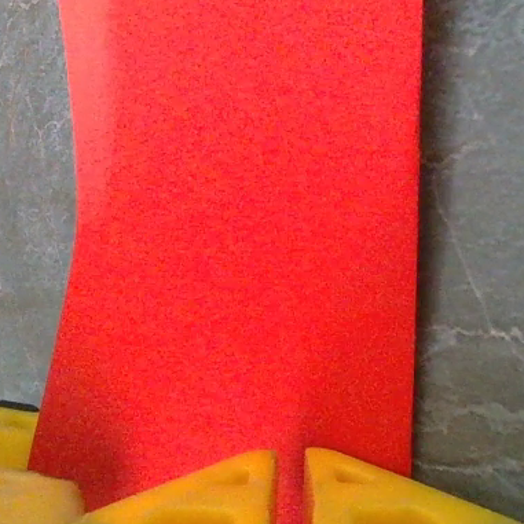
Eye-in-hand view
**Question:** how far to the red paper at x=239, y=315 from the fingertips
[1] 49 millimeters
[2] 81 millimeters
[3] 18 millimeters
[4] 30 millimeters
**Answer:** [4]

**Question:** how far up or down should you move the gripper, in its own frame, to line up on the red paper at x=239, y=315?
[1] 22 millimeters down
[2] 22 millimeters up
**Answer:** [2]

